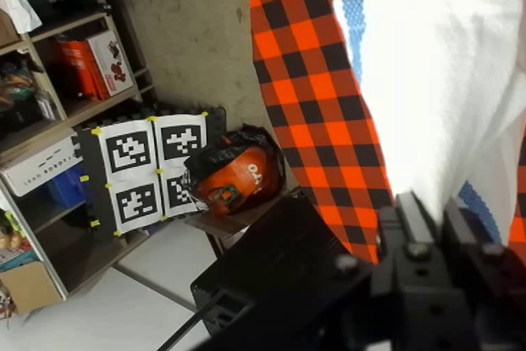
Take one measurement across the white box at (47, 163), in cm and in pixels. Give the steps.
Real size ~ 26.8 cm
Edges: (6, 183), (74, 151)
Apparent size = sqrt((74 - 6)**2 + (183 - 151)**2) = 75 px
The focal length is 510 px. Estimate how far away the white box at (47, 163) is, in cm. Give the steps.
Distance from the camera = focal length * real size / apparent size = 510 * 26.8 / 75 = 182.2 cm
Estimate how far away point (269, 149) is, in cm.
211.1
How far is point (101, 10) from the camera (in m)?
2.03
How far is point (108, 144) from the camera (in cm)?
201.8
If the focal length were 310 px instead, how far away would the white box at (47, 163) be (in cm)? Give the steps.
Distance from the camera = focal length * real size / apparent size = 310 * 26.8 / 75 = 110.8 cm
